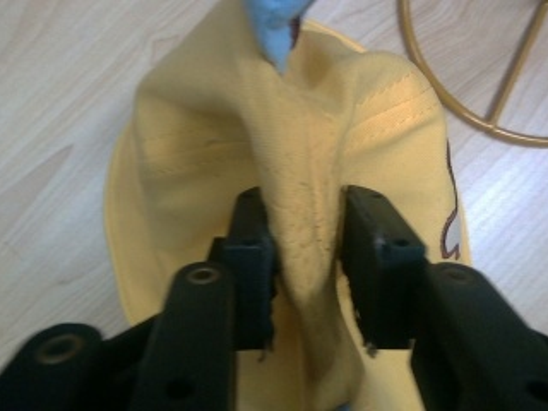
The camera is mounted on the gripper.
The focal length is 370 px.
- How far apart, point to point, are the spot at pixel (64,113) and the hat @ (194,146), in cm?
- 12.4 centimeters.
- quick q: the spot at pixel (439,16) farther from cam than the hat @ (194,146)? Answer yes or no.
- Yes.
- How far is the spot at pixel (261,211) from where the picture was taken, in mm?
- 93 millimeters.
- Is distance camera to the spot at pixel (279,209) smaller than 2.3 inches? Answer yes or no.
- No.
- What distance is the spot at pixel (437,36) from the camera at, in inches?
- 8.2 inches.
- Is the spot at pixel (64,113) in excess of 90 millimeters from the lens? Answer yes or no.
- Yes.
